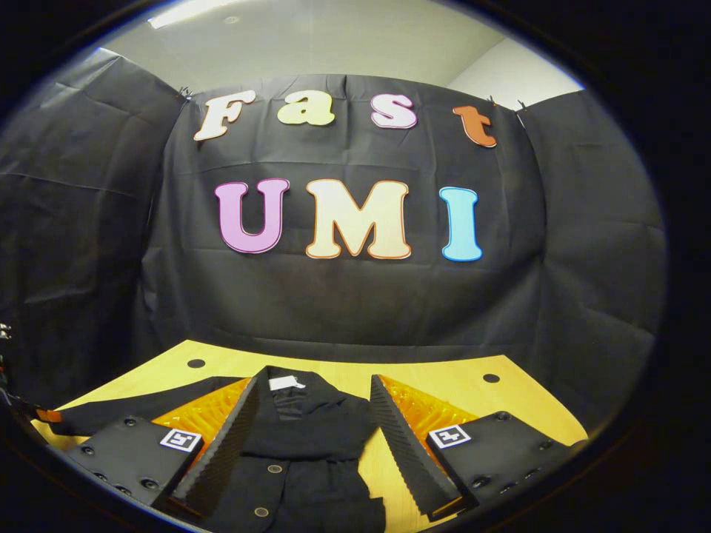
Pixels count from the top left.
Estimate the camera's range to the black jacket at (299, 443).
27.5 centimetres.
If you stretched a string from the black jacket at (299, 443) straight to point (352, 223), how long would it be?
73.9 centimetres.
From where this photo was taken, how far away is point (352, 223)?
83.3 centimetres.
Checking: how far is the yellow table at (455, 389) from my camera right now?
50.5 centimetres.
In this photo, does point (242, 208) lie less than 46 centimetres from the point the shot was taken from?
No.
